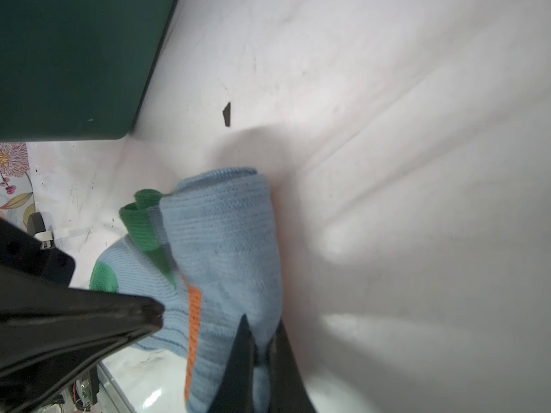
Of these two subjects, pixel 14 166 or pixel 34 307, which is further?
pixel 14 166

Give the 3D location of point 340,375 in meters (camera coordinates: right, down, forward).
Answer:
(0.024, 0.060, 0.092)

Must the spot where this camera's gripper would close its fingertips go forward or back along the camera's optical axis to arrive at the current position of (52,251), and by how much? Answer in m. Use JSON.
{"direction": "forward", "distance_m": 0.032}

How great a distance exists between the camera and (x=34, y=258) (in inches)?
4.91

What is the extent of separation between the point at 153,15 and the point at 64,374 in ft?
0.54

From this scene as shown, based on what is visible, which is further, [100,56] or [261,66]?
[100,56]

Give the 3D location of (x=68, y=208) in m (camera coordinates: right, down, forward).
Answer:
(-0.299, 0.002, 0.312)

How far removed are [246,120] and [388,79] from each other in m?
0.05

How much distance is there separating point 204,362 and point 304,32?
0.12 m

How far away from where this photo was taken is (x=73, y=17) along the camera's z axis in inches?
3.58

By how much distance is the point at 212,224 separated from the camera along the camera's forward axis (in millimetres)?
79

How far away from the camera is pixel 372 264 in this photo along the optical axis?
3.09 inches

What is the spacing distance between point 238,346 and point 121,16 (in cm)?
14.4

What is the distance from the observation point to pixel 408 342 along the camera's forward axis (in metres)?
0.08

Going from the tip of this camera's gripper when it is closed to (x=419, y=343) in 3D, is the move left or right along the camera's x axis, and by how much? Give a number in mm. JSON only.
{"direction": "right", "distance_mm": 51}

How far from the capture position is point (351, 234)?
8.1 cm

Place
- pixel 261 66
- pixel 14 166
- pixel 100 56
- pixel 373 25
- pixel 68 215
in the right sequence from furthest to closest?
pixel 14 166 → pixel 68 215 → pixel 100 56 → pixel 261 66 → pixel 373 25

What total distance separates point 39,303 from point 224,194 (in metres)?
0.07

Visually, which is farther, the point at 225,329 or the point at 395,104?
the point at 225,329

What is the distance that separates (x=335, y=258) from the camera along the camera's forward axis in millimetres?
86

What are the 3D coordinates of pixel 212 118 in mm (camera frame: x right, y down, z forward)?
(-31, -40, 109)

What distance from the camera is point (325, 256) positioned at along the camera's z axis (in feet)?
0.29

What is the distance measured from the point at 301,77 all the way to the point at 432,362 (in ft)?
0.31

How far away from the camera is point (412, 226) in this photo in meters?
0.07

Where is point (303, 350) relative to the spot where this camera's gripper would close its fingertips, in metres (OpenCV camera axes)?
(0.020, 0.010, 0.005)

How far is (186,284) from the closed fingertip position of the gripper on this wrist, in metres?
0.04

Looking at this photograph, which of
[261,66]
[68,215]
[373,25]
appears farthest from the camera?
[68,215]
